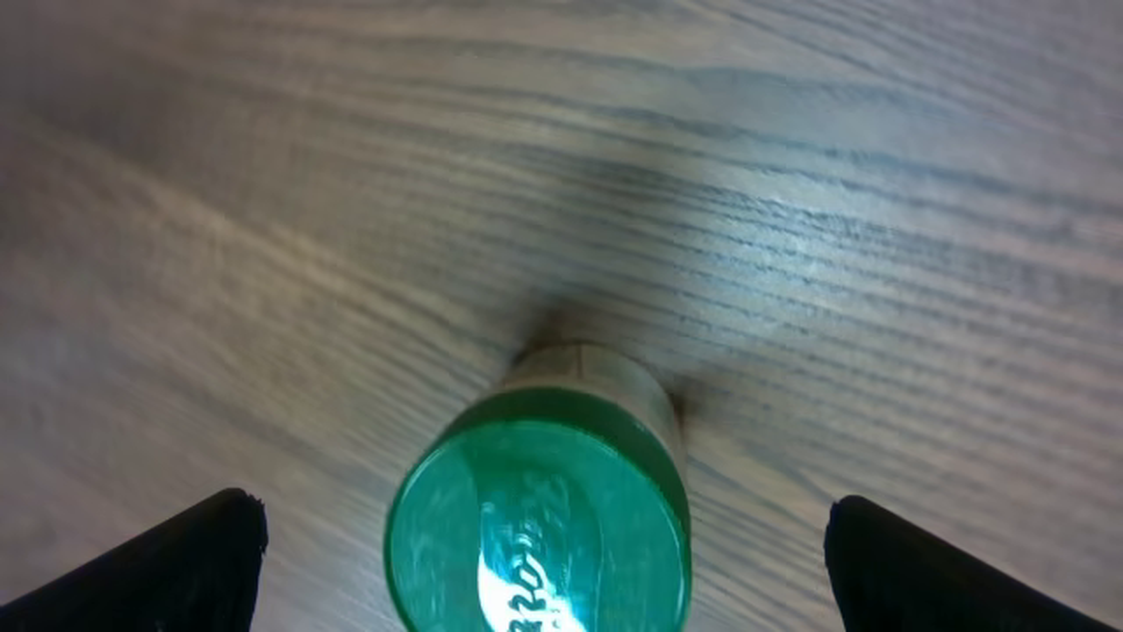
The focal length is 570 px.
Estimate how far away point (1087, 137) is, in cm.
16.4
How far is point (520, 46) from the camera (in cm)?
18.8
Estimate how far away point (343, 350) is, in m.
0.211
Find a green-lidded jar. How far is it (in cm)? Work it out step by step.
Position in the image: (536, 543)
Opposite edges: (400, 488), (685, 488)
Apparent span = 685 - 400 = 285 px
True span ≈ 6.0 cm
Distance from the camera = focal length * true span / apparent span = 570 * 6.0 / 285 = 12.0 cm
